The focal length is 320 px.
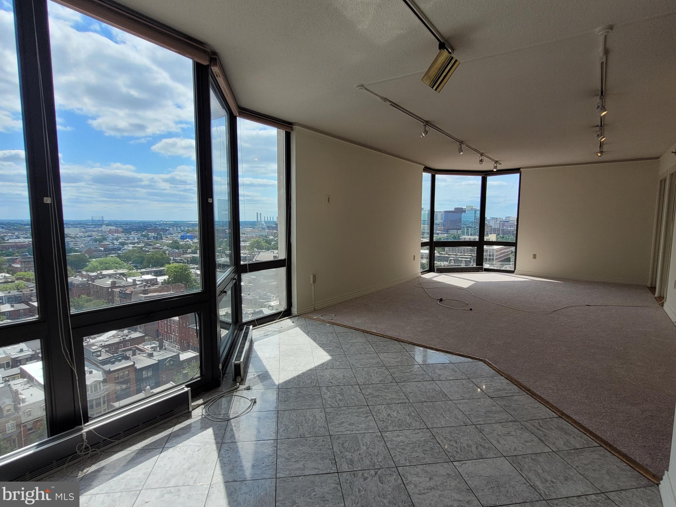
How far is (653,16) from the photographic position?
185cm

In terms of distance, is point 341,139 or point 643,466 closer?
point 643,466

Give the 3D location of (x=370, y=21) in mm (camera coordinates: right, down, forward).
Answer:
(197, -1423, 1956)

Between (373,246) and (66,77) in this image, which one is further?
(373,246)

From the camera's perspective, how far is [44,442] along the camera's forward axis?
64.3 inches

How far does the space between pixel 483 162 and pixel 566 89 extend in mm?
3736

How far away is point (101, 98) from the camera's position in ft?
5.96

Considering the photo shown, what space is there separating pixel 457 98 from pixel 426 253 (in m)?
5.24

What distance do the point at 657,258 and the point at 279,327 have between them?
7.24 meters

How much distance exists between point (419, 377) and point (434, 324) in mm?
1464

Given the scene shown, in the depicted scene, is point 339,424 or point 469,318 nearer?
point 339,424

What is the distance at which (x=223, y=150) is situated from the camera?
3.31 meters

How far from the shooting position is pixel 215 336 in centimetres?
250

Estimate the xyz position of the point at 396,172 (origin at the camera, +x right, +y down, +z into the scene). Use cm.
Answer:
(114, -157, 618)

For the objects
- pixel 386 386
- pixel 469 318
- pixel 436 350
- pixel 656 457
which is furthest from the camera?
pixel 469 318

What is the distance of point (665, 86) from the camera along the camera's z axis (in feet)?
8.97

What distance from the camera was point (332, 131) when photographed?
4.39 meters

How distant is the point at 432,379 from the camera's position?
2.69 m

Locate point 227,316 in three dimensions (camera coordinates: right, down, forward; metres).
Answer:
(-1.16, 0.66, 3.37)

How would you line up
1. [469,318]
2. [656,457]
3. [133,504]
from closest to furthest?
[133,504] < [656,457] < [469,318]

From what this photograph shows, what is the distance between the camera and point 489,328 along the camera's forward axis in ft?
12.8

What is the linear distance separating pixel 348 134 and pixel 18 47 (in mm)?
3517

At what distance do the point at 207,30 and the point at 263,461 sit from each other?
8.71 feet
